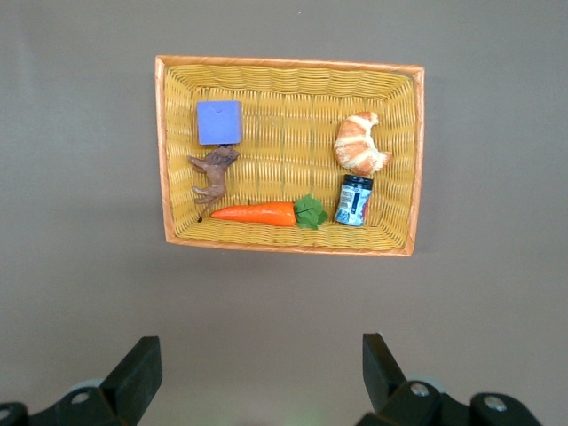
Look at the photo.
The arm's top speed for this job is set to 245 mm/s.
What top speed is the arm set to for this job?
245 mm/s

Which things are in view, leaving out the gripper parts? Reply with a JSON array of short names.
["basket", "blue square item", "brown animal figure", "carrot", "croissant", "small jar with a dark lid"]

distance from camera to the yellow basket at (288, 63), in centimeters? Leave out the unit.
48.9

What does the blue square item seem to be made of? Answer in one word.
Plastic

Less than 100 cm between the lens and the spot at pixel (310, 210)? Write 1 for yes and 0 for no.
1

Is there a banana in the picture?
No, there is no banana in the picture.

